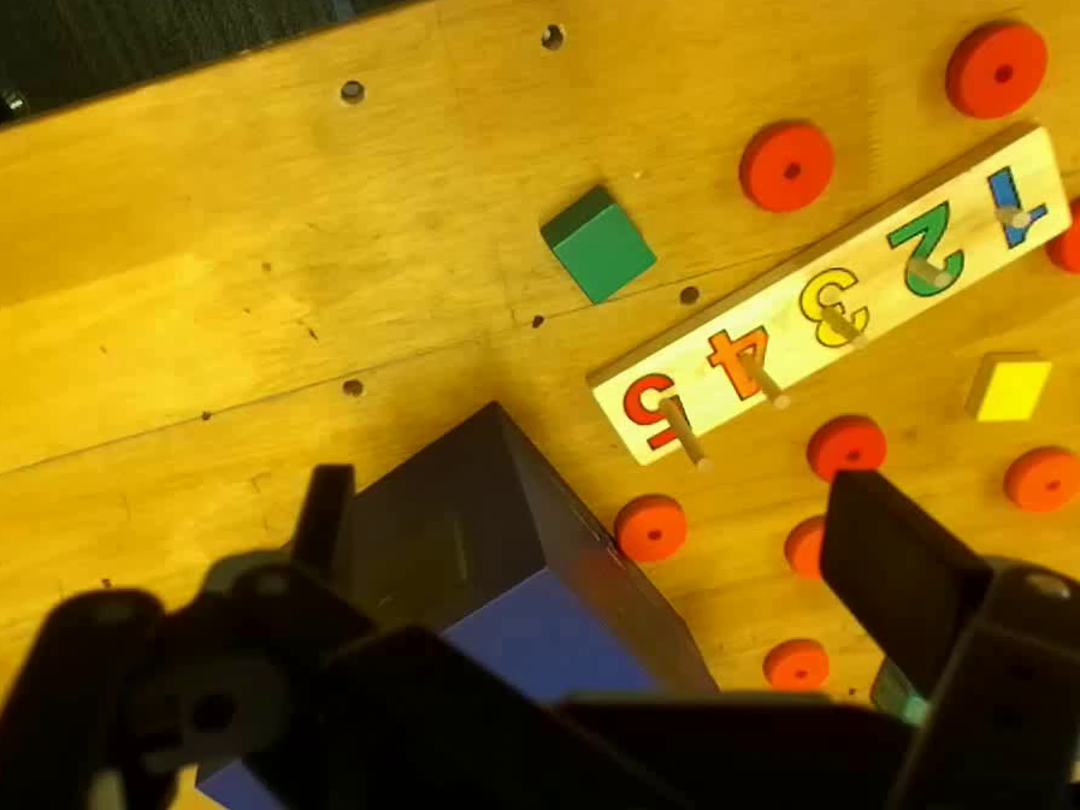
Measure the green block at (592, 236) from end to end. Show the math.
True size ≈ 3.9 cm
Edge pixels: (570, 207), (627, 283)
Size in pixels = √((627 − 570)² + (283 − 207)²) = 95 px
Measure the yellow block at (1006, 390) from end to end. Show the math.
True size ≈ 3.5 cm
Edge pixels: (994, 420), (1021, 354)
Size in pixels = √((1021 − 994)² + (420 − 354)²) = 71 px
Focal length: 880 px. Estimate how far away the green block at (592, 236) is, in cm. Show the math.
Distance = focal length × true size ÷ size in pixels = 880 × 3.9 ÷ 95 = 36.1 cm
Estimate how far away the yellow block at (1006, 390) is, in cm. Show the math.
Distance = focal length × true size ÷ size in pixels = 880 × 3.5 ÷ 71 = 43.4 cm
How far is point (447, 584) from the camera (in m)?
0.341
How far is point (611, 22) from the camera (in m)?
0.339
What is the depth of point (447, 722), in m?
0.084
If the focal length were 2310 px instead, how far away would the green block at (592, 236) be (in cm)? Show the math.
Distance = focal length × true size ÷ size in pixels = 2310 × 3.9 ÷ 95 = 94.8 cm
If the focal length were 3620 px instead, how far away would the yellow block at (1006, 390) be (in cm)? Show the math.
Distance = focal length × true size ÷ size in pixels = 3620 × 3.5 ÷ 71 = 178.5 cm
